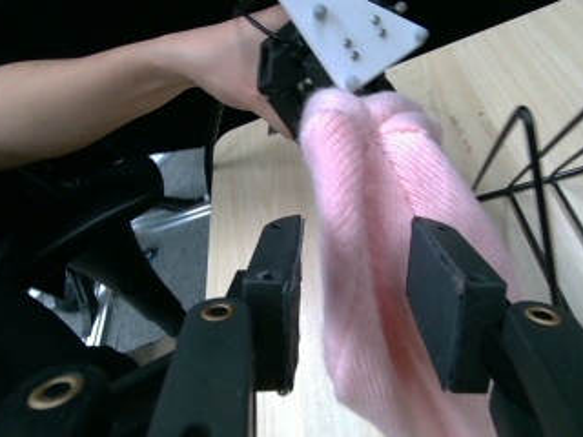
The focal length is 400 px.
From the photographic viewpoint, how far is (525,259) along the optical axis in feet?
0.872

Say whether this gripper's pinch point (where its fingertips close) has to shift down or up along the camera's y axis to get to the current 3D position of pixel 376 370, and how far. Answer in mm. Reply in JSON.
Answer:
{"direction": "down", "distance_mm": 39}

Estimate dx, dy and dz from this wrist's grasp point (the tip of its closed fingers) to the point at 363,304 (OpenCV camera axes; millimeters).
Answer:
(5, 18, 2)

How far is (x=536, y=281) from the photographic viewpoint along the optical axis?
0.255 m

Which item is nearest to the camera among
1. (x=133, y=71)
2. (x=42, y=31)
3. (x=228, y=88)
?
(x=228, y=88)

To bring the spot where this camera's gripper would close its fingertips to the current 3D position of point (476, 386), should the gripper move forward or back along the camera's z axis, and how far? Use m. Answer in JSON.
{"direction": "back", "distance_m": 0.035}

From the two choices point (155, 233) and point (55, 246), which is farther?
point (155, 233)

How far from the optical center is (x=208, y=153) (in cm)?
50.9

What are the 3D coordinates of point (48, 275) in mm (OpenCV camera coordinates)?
(-262, 62, 443)

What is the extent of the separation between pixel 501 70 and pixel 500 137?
0.106 meters

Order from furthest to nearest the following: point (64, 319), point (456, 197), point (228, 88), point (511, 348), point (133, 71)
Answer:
1. point (64, 319)
2. point (133, 71)
3. point (228, 88)
4. point (456, 197)
5. point (511, 348)

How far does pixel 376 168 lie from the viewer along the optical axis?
0.124 metres

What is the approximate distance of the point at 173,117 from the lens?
1253 millimetres

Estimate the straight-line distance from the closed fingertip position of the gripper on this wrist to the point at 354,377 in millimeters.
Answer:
41

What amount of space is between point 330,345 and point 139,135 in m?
1.338

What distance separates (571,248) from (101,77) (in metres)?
0.381

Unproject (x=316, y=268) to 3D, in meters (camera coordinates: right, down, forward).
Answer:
(0.021, 0.042, 0.331)

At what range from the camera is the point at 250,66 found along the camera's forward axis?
0.910 feet

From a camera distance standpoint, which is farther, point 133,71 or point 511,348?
point 133,71

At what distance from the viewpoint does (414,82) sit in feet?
1.328

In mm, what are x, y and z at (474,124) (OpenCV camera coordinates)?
(164, -84, 344)

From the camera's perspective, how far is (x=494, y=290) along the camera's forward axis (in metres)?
0.069

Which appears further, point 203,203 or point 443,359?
point 203,203

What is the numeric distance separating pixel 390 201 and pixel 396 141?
0.064 feet

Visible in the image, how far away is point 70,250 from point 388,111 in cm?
40.1

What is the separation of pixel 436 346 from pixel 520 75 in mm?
371

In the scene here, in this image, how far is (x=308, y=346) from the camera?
0.973ft
